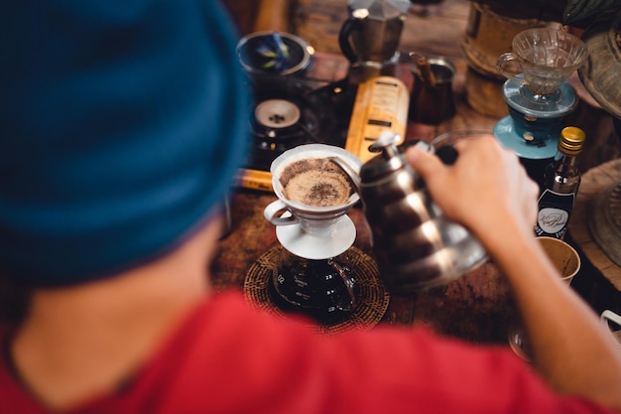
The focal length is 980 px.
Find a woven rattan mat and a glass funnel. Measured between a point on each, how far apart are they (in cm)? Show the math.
Woven rattan mat: pixel (332, 320), depth ≈ 125.9 cm
Glass funnel: pixel (543, 61), depth ≈ 141.2 cm
Difference in the image plane ≈ 47.1 cm
Depth difference = 141.2 - 125.9 = 15.3 cm
Total distance = √(difference in the image plane² + depth difference²) = √(47.1² + 15.3²) = 49.5 cm
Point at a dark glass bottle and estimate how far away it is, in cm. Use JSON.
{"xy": [560, 186], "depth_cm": 131.0}
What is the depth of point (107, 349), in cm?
78.4
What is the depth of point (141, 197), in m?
0.752
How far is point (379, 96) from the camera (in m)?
1.593
